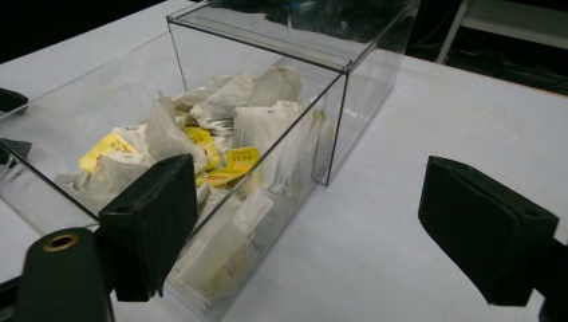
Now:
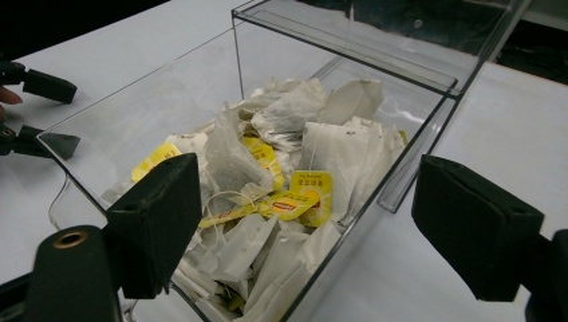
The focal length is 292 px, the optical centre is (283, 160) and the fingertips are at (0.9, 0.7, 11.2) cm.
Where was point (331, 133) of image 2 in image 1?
[256, 113]
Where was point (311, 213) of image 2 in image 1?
[245, 186]
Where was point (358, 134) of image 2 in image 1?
[277, 112]
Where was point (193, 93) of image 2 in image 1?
[138, 92]
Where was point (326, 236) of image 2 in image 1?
[254, 200]
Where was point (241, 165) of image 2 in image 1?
[178, 145]
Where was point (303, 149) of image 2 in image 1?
[235, 131]
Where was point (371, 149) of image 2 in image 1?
[290, 124]
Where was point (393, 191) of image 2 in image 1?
[324, 165]
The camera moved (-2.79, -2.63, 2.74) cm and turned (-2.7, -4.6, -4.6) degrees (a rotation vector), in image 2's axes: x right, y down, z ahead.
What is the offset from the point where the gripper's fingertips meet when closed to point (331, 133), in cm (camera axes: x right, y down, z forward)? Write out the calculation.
In image 1: (256, 113)
Lens distortion: small
Without the rotation = (256, 113) rotated by (2.7, 4.6, 4.6) degrees = (284, 98)
Shift in x = 284 - 331 = -47 px
Pixels from centre = 284 - 283 = 1 px
Depth = (focal length × move right - pixels from centre × move ahead) / shift = (292 × (-2.79) - 1 × 2.74) / (-47) = (-814.68 - 2.74) / (-47) = -817.42 / (-47) = 17.4 cm
Right of the camera = (x - centre x) × depth / focal length = (331 - 283) × 17.4 / 292 = 2.9 cm
Down from the camera = (y - centre y) × depth / focal length = (133 - 160) × 17.4 / 292 = -1.6 cm
From the fingertips = (right, down, depth) - fingertips = (2.9, -1.6, 17.4) - (0.9, 0.7, 11.2) = (2.0, -2.3, 6.2) cm
If I closed now, would that point be between the fingertips? no
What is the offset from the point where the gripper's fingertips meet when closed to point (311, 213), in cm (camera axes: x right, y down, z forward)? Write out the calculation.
In image 1: (245, 186)
Lens distortion: small
Without the rotation = (245, 186) rotated by (2.7, 4.6, 4.6) degrees = (267, 170)
Shift in x = 267 - 311 = -44 px
Pixels from centre = 267 - 283 = -16 px
Depth = (focal length × move right - pixels from centre × move ahead) / shift = (292 × (-2.79) - (-16) × 2.74) / (-44) = (-814.68 - (-43.84)) / (-44) = -770.84 / (-44) = 17.5 cm
Right of the camera = (x - centre x) × depth / focal length = (311 - 283) × 17.5 / 292 = 1.7 cm
Down from the camera = (y - centre y) × depth / focal length = (213 - 160) × 17.5 / 292 = 3.2 cm
From the fingertips = (right, down, depth) - fingertips = (1.7, 3.2, 17.5) - (0.9, 0.7, 11.2) = (0.8, 2.5, 6.3) cm
If I closed now, would that point be between the fingertips? no
